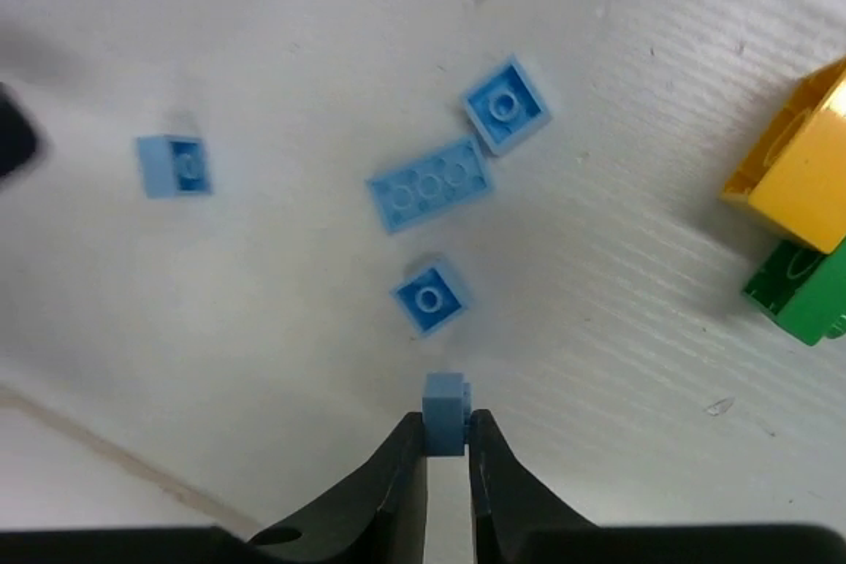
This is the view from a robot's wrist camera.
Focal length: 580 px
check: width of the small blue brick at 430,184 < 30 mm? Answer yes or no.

yes

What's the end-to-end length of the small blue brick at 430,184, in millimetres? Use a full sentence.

The longest measurement of the small blue brick at 430,184 is around 31 mm.

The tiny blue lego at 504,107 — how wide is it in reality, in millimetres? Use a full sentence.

In reality, the tiny blue lego at 504,107 is 16 mm wide.

